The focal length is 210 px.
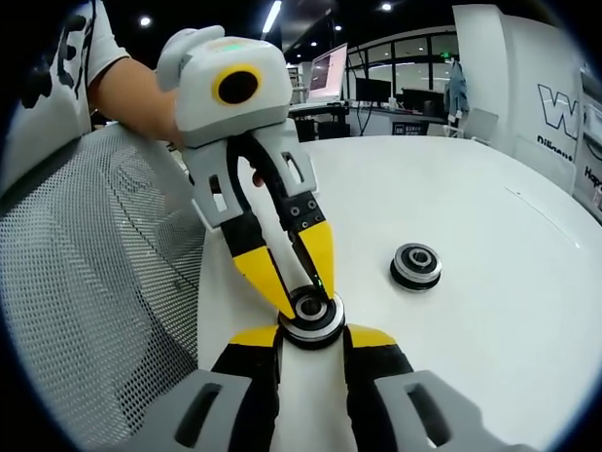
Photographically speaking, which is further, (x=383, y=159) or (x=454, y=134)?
(x=454, y=134)

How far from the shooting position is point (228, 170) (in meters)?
0.120

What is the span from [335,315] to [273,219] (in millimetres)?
154

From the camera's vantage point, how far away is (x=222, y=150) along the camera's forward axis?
118 millimetres

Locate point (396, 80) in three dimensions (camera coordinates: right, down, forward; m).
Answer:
(1.726, -2.699, 2.805)

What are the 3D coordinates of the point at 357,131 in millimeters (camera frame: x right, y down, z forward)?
(652, -1113, 2174)

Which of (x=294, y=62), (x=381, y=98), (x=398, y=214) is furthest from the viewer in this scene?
(x=294, y=62)

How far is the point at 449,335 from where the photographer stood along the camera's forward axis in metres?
0.102

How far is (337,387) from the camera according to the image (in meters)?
0.092

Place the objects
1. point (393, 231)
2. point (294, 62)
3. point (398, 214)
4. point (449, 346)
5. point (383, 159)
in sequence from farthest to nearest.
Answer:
point (294, 62), point (383, 159), point (398, 214), point (393, 231), point (449, 346)

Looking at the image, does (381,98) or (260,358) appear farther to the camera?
(381,98)

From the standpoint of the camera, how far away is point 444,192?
27.6 cm

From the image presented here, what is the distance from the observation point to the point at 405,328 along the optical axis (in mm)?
116

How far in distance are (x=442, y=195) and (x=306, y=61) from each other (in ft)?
16.482

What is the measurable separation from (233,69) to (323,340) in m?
0.154

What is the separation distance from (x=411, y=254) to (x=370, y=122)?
2.239m

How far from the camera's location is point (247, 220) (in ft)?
0.385

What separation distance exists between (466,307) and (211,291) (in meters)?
0.216

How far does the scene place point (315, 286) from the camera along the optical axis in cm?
13.2

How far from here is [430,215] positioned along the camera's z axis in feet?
0.738

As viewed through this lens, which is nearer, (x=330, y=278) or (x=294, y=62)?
(x=330, y=278)

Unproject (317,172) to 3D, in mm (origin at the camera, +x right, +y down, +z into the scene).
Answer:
(30, -97, 367)

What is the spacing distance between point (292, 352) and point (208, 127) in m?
0.143
